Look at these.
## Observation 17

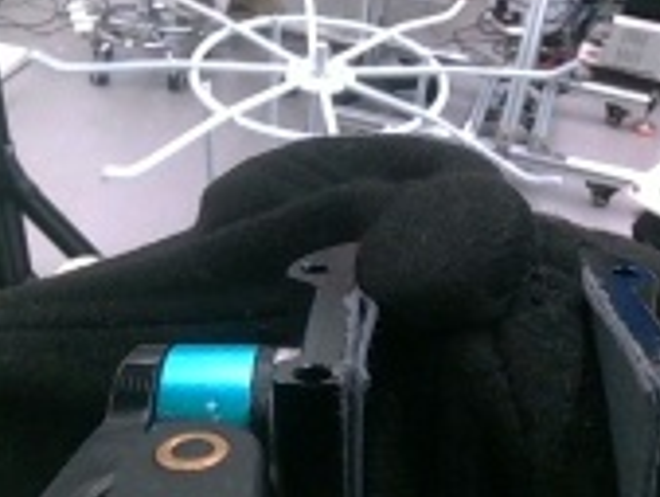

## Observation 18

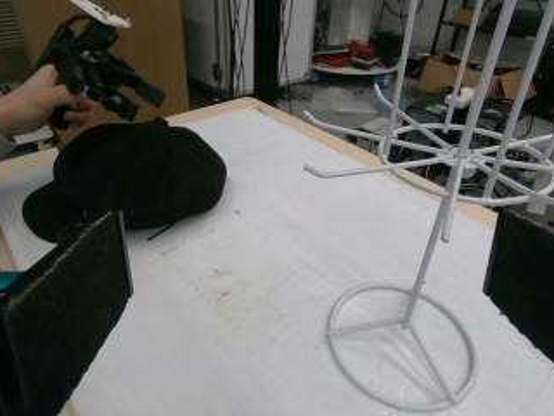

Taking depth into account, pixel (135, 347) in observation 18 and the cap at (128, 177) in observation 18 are 0.2 meters apart.
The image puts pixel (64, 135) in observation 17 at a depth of 2.3 meters.
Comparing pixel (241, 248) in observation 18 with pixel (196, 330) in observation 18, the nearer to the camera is pixel (196, 330) in observation 18.
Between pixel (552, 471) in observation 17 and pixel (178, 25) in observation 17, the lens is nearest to pixel (552, 471) in observation 17.
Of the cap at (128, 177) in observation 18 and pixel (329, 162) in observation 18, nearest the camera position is the cap at (128, 177) in observation 18.
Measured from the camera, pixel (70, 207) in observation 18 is 0.5 meters away.
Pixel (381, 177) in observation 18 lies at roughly 0.6 meters from the camera.
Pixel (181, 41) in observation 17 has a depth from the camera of 2.7 meters.
